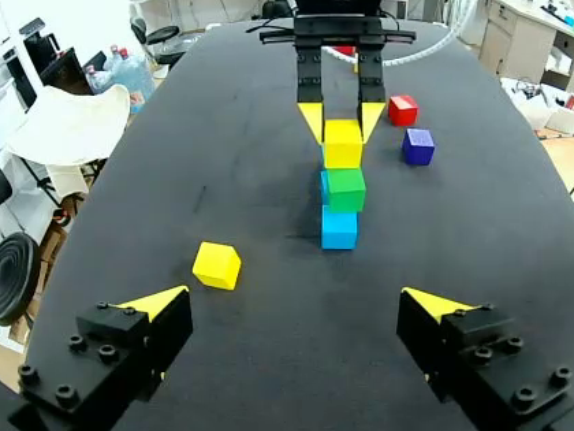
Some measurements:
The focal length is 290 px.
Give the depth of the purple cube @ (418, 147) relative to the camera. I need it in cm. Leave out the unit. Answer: 30.4
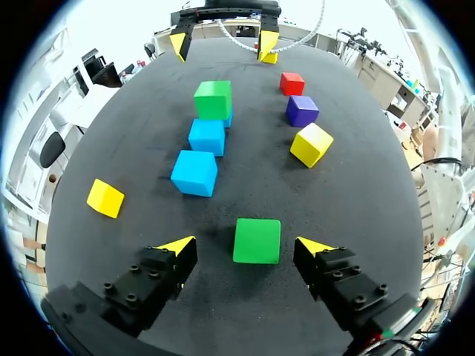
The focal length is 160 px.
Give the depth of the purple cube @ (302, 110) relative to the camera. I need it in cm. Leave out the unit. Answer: 16.2
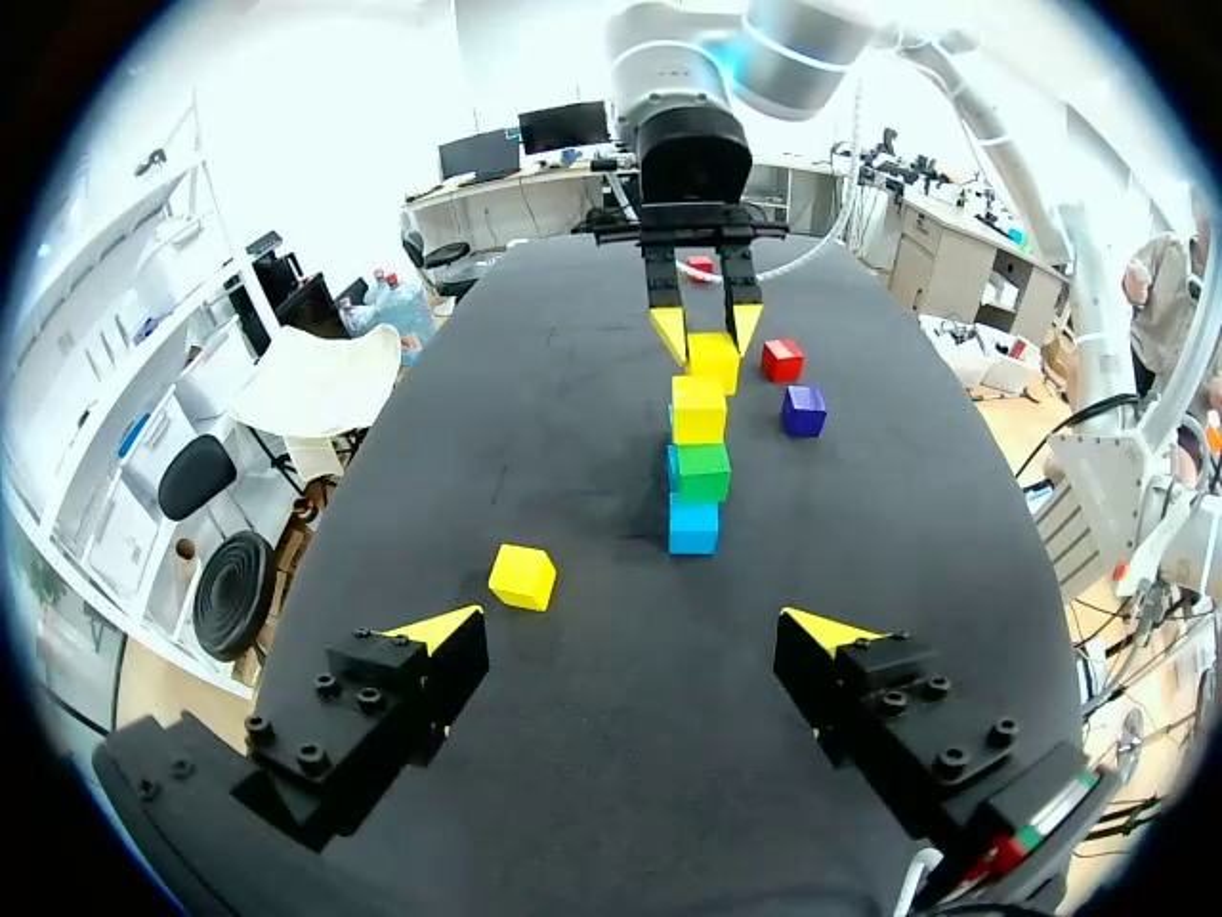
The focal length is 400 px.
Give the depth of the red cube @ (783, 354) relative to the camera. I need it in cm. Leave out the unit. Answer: 35.3
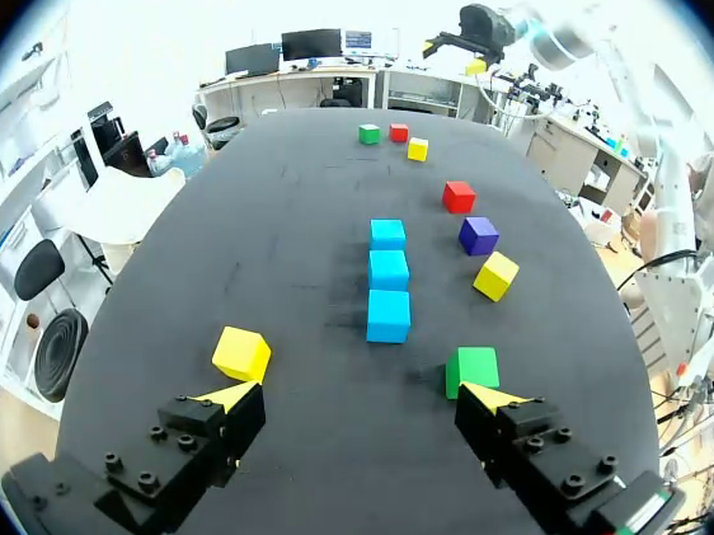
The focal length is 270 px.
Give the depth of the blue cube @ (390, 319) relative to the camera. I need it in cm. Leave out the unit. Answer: 19.2
